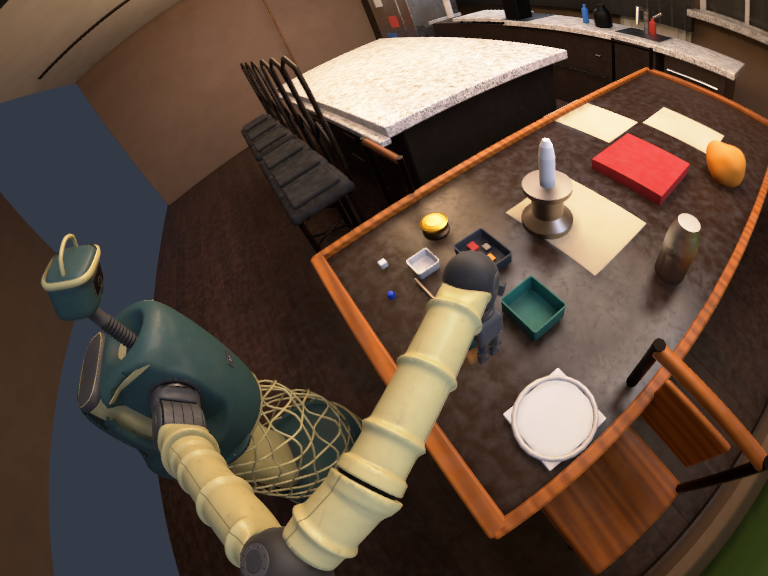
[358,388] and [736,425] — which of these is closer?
[736,425]

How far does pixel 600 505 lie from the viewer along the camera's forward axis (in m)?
0.71

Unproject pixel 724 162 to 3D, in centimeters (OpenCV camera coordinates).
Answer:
(145.2, -53.5, 81.7)

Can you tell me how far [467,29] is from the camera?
341.8 cm

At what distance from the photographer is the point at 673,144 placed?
1138mm

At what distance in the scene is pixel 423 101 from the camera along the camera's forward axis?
162.6 cm

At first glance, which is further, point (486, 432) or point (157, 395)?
point (486, 432)

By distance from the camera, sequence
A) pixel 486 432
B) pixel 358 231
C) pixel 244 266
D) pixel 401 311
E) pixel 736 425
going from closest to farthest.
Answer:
pixel 736 425 < pixel 486 432 < pixel 401 311 < pixel 358 231 < pixel 244 266

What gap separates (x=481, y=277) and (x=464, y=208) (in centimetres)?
93.5

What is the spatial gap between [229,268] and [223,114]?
11.491 feet

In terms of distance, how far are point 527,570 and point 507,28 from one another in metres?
4.72

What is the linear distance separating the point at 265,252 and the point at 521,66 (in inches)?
101.26

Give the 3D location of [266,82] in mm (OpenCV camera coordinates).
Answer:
(-941, -1645, 2214)

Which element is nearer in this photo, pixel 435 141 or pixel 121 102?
pixel 435 141

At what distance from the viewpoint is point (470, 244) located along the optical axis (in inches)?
45.37

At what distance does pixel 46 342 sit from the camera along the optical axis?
3.29 meters

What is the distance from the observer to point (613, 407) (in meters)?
0.69

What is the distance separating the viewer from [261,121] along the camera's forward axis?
325.3 cm

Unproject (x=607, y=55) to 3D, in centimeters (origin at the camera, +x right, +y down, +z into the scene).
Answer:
(209.9, -218.4, 210.1)

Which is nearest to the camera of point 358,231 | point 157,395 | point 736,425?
point 736,425

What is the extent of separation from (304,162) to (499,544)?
2.35 metres

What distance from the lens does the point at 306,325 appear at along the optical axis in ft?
7.31

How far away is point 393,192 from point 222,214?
2517 millimetres
